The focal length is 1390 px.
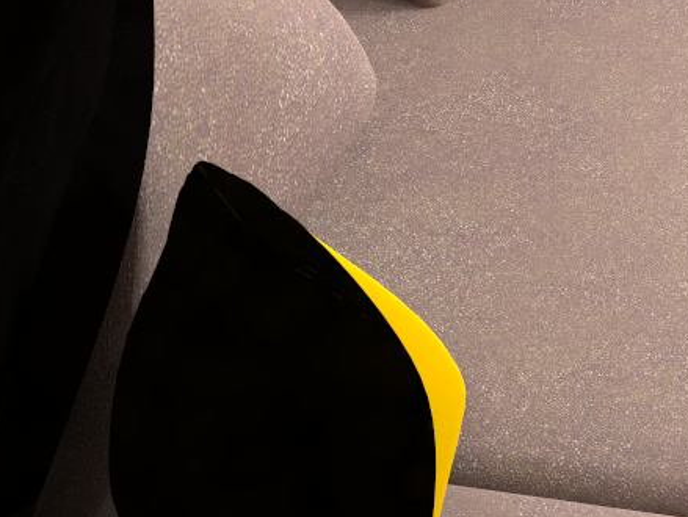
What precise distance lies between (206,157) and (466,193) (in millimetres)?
299

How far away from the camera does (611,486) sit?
40.5 inches

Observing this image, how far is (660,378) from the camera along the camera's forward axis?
1064 millimetres

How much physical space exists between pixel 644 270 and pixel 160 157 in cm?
43

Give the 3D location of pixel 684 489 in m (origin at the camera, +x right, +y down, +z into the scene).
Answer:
(0.25, 0.17, 1.02)

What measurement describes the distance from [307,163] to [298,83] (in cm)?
8

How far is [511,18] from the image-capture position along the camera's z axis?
129 centimetres

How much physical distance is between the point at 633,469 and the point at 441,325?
0.62ft

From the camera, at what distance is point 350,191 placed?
117 centimetres

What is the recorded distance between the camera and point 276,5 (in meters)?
1.02

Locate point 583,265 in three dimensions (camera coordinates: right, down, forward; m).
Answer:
(0.20, 0.01, 1.12)

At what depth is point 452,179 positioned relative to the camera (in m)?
1.18

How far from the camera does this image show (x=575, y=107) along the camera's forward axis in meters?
1.22

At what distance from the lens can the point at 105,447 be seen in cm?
94

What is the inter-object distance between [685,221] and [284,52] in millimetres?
368

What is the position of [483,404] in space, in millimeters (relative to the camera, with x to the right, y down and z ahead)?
(106, 112, 1057)

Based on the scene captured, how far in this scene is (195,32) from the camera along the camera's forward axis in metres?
0.91

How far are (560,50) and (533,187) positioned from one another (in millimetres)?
162
